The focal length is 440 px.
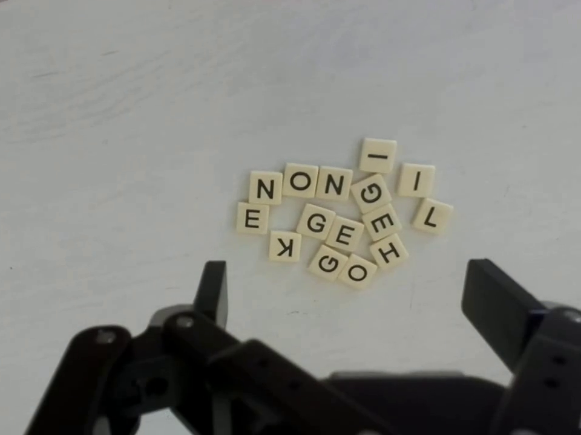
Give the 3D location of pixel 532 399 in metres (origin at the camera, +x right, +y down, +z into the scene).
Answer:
(0.042, 0.032, 0.081)

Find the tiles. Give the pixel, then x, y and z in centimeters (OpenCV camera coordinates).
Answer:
(316,221), at (1.5, 0.2, 26.3)

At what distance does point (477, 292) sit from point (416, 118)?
0.404 feet

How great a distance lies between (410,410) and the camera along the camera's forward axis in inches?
3.45

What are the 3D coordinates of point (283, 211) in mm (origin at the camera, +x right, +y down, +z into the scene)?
(-4, -3, 263)

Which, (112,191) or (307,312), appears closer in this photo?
(112,191)

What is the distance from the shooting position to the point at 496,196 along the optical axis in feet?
0.874

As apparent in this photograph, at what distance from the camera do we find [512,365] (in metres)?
0.135

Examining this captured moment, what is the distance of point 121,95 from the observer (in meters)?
0.238

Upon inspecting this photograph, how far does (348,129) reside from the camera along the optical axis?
0.819 ft

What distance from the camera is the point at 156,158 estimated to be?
250 mm

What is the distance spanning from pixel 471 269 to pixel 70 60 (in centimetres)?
21.9

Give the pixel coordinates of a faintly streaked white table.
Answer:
(86,150)

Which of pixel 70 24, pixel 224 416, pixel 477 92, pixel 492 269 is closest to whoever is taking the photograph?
pixel 224 416

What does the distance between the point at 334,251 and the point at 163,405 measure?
0.169 meters

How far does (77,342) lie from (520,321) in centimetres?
12.0

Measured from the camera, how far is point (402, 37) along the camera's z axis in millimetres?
236

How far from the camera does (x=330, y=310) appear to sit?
0.940 ft

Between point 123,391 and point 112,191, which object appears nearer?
point 123,391
